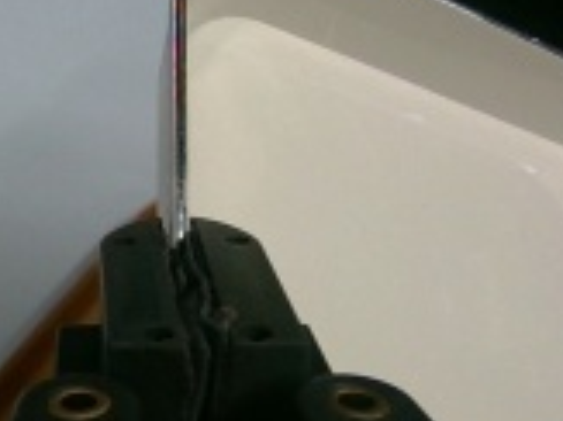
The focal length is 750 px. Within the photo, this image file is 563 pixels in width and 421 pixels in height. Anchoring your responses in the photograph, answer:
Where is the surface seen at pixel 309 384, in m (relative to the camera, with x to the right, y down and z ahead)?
(0.003, 0.017, 0.076)

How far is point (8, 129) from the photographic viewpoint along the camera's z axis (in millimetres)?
265

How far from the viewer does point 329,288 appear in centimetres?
18.3

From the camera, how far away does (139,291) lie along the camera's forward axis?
9.0 cm

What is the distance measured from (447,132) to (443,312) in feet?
0.187

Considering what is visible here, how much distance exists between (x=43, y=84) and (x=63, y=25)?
39 millimetres

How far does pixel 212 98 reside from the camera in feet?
0.607

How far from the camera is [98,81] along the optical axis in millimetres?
303

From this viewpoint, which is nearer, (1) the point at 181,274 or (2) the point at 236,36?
(1) the point at 181,274

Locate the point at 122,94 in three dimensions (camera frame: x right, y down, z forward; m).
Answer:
(-0.065, -0.048, 0.304)

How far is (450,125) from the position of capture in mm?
234

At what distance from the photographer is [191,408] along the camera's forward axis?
81 mm

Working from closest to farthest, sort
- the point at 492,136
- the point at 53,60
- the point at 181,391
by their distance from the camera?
the point at 181,391 < the point at 492,136 < the point at 53,60

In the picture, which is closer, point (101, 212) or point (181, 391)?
point (181, 391)

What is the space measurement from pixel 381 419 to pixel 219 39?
0.141 m

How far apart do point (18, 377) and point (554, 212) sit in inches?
6.47

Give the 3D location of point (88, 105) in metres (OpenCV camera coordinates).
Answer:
(-0.076, -0.042, 0.291)

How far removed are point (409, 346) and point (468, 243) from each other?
0.128 feet

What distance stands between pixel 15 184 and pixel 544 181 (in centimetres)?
16.8

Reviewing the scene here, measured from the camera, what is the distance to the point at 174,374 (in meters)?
0.078

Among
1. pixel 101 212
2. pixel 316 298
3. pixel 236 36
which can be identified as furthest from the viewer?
pixel 101 212

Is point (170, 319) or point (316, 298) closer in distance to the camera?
point (170, 319)

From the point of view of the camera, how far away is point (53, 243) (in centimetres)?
24.5
